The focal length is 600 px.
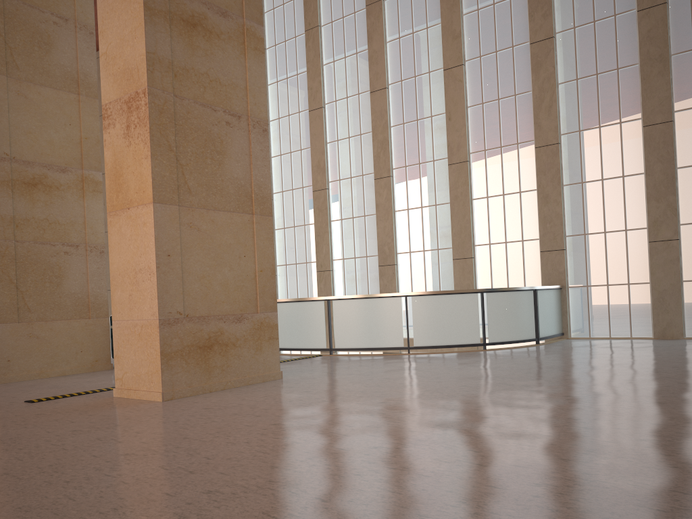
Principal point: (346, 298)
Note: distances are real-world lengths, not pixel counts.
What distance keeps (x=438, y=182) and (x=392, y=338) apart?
7.94 meters

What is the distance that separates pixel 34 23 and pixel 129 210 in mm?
8381

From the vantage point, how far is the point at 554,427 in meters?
7.10

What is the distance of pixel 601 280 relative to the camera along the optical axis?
19086mm

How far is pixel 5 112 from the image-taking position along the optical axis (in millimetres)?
14964

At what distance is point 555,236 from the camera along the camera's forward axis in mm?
19778

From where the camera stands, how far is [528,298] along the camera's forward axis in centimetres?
1779

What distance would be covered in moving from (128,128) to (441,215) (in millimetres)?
13796

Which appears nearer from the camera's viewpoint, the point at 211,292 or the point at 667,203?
the point at 211,292

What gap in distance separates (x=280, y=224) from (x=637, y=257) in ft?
49.8

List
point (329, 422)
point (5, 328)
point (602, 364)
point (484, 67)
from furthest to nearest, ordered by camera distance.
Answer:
1. point (484, 67)
2. point (5, 328)
3. point (602, 364)
4. point (329, 422)

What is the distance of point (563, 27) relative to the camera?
19601 millimetres

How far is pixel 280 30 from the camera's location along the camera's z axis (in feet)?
89.1

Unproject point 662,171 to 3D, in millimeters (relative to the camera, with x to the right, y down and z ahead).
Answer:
(9435, -3777, 17822)

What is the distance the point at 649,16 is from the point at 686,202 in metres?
5.70

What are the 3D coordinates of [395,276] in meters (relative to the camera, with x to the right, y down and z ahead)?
(1.96, -0.89, 23.62)

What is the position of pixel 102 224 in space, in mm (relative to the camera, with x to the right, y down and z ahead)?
(-6898, -2115, 16933)

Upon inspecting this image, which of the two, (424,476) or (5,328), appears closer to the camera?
(424,476)

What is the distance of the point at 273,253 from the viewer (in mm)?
12947

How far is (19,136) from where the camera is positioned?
15.2 meters

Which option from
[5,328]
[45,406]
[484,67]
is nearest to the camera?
[45,406]

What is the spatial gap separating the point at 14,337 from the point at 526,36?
18308 millimetres

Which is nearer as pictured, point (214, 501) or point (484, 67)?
point (214, 501)
